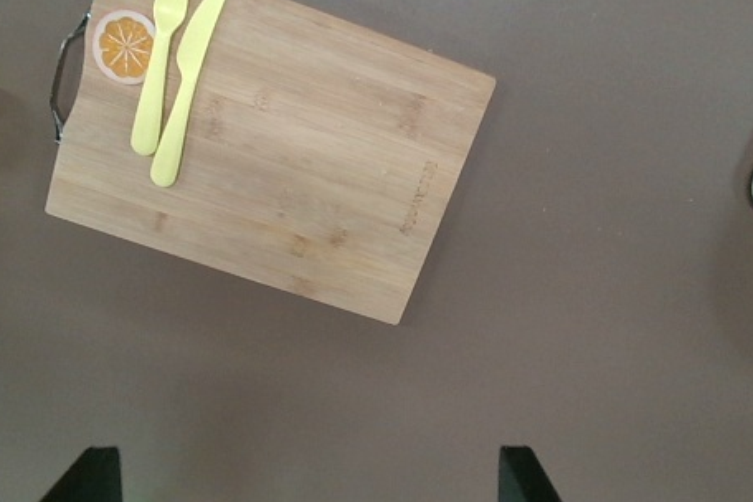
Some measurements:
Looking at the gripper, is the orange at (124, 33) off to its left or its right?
left
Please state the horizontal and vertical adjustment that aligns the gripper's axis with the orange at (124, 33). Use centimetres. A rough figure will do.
17 to the left, then 18 up
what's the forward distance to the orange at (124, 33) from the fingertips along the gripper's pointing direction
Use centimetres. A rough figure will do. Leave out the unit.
36
